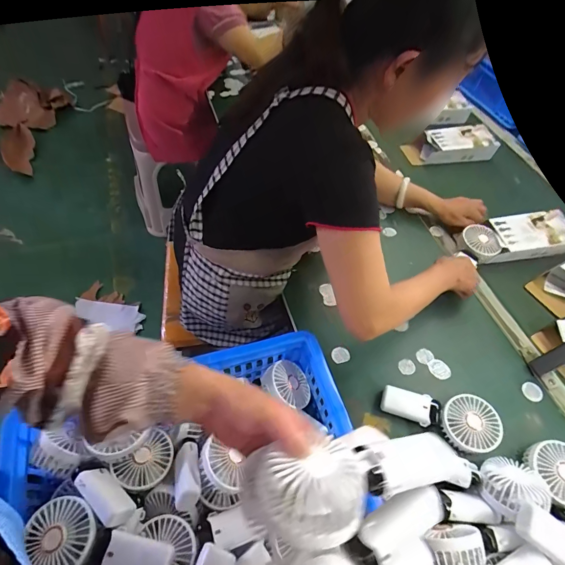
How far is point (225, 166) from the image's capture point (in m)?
0.57

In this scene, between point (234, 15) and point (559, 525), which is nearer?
point (559, 525)

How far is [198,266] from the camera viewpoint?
695 mm

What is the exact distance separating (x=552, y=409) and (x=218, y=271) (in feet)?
2.15

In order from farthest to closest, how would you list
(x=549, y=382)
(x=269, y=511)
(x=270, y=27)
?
(x=270, y=27), (x=549, y=382), (x=269, y=511)

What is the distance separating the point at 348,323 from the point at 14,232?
1801 millimetres

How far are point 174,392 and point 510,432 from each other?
0.56m

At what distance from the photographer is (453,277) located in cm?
63.4

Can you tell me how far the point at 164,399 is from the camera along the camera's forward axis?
33.4 cm

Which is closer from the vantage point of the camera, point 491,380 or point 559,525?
point 559,525

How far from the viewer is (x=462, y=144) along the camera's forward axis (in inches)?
37.87

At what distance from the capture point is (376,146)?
101.3 cm

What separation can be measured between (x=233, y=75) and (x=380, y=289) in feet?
3.22

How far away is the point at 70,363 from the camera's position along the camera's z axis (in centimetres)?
32.4

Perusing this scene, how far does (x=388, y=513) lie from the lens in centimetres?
30.7

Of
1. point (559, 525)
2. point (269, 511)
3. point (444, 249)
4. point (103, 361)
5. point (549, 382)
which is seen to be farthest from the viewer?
point (444, 249)

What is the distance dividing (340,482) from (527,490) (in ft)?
1.25

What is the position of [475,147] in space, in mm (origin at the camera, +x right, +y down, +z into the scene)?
(538, -377, 964)

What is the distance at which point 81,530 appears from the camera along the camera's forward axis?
425 millimetres

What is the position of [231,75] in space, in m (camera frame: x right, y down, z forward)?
(-0.168, -0.679, 1.131)

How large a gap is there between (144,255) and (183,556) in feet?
4.05

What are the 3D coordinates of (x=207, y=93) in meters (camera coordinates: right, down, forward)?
(-0.243, -0.616, 1.125)
